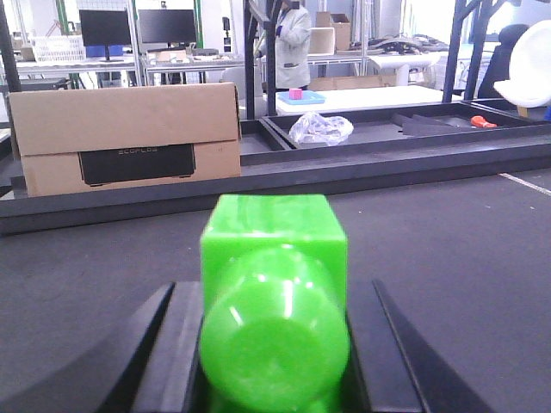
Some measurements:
estimated 3D distance, point (516, 154) to point (218, 121) (centimetres) = 79.4
depth reading for point (218, 121) (centimetres) = 94.2
point (516, 154) camera distance (centimetres) = 113.1
point (433, 286) distance to camera (centimetres) = 70.0
